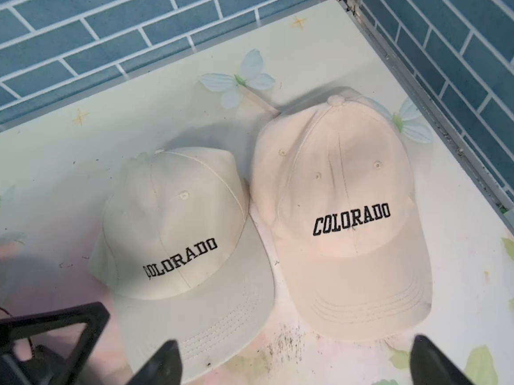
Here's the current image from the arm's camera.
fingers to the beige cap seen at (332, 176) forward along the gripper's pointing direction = 0.216 m
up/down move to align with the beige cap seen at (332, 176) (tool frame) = 0.048 m down
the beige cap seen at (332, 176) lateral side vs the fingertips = Right
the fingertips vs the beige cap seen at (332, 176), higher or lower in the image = Lower
